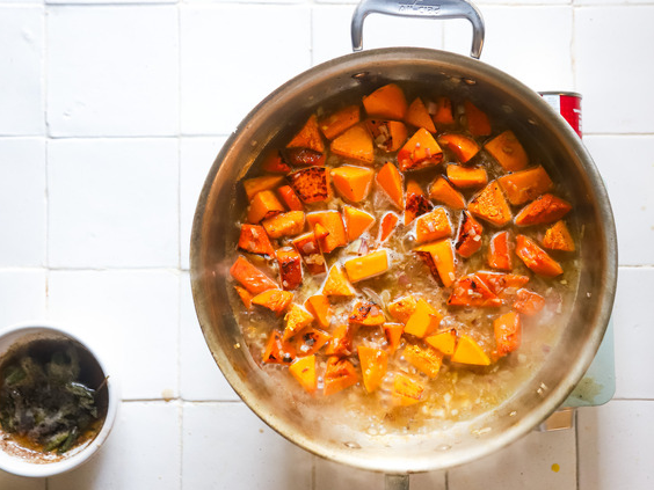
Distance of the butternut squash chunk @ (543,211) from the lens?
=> 549 millimeters
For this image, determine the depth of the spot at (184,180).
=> 612 millimeters
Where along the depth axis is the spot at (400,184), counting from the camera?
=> 550 millimeters
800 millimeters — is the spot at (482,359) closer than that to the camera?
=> yes
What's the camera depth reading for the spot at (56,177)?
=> 620 millimeters
